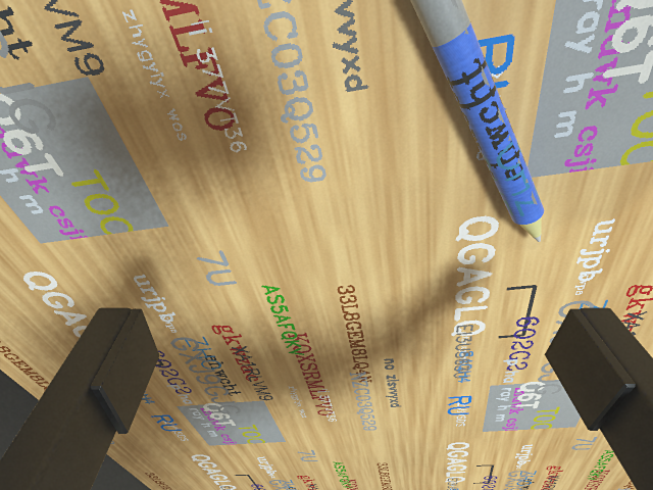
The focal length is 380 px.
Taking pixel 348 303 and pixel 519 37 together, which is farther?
pixel 348 303

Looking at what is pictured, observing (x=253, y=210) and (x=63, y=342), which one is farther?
(x=63, y=342)

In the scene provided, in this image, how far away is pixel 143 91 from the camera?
0.340 ft

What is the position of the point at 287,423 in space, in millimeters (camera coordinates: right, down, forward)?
(-23, 104, 222)

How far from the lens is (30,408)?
1.90m

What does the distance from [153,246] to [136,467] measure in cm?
21.8

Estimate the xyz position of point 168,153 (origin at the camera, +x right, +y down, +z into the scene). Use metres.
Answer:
(-0.048, -0.028, 0.115)

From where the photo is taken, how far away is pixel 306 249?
0.14 m

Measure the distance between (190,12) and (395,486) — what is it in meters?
0.31

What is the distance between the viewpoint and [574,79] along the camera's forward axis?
0.10 m

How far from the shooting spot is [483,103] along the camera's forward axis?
0.09 meters

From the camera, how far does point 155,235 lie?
13.6 centimetres

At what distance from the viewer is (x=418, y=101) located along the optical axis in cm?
10.3

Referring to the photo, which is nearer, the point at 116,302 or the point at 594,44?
the point at 594,44

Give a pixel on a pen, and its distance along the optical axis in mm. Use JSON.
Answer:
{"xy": [482, 107], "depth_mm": 95}

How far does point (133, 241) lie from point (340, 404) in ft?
0.45

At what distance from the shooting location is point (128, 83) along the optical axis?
0.10 metres
